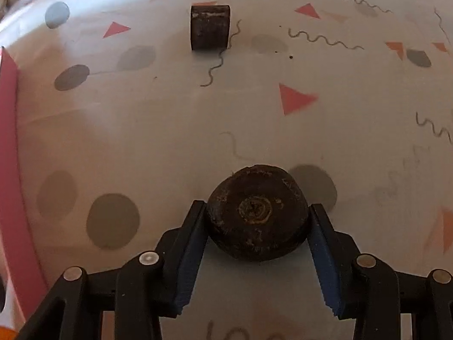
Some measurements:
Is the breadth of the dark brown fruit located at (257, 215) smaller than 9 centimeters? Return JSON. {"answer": true}
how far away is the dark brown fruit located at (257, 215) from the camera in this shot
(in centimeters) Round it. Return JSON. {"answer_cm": 10}
